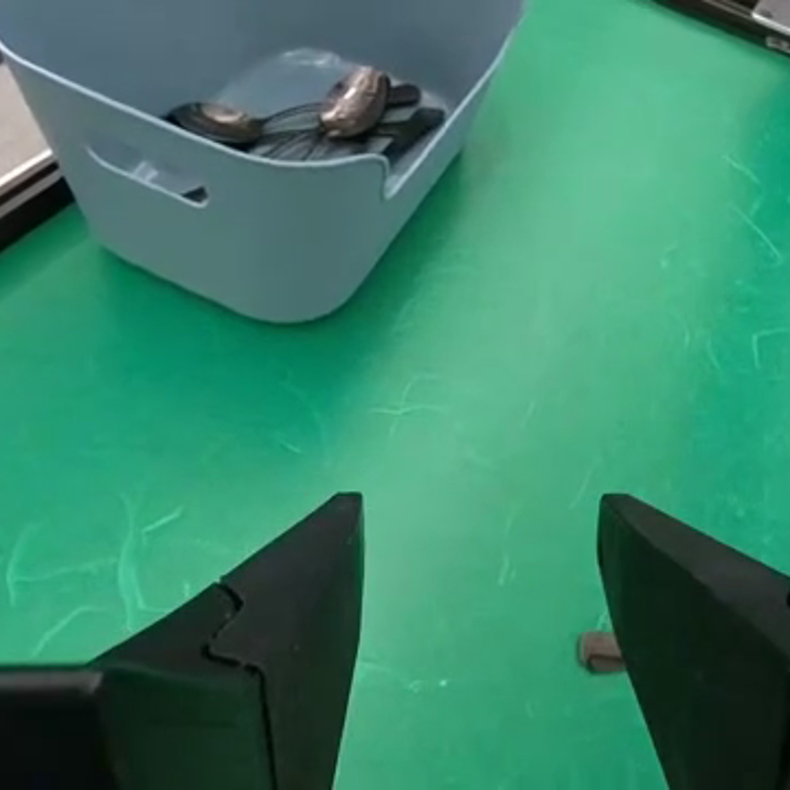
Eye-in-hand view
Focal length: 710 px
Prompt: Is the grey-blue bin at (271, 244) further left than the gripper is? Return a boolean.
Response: True

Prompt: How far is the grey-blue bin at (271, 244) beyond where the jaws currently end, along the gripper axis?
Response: 8.4 inches.

